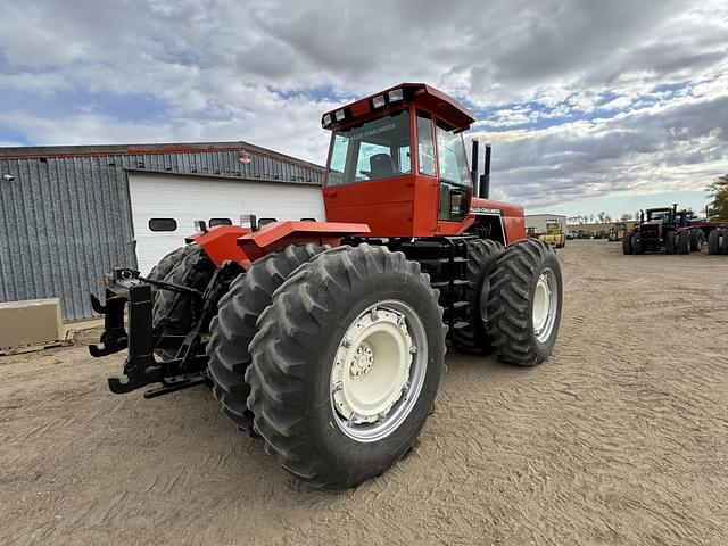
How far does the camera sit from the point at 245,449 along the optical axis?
8.82 ft

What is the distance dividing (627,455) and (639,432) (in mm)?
347

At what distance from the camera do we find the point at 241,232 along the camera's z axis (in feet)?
9.55

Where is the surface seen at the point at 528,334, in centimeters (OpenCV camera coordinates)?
(156, 59, 378)

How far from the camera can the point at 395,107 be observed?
11.5 feet

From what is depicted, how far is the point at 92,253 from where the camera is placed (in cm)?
802

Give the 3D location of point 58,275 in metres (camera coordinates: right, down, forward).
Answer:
(-5.89, 0.05, 7.68)

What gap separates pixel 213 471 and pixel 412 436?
1.25 metres

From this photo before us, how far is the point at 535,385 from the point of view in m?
3.58

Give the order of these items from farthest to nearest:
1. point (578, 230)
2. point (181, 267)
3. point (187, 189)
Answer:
point (578, 230), point (187, 189), point (181, 267)

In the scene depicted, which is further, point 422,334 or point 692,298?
point 692,298

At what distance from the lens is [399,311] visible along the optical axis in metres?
2.48

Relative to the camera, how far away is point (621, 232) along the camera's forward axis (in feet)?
131

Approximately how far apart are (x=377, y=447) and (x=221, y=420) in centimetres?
149

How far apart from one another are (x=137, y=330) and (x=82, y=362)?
3530mm

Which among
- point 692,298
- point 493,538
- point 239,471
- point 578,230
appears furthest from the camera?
point 578,230

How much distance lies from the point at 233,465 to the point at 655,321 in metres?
5.92

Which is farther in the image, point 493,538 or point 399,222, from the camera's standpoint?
point 399,222

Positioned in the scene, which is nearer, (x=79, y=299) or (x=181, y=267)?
(x=181, y=267)

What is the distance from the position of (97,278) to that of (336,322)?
804cm

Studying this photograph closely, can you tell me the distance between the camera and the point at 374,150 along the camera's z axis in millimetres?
3801

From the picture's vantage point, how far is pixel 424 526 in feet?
6.40

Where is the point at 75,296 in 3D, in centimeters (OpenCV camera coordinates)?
(-569, 46, 785)
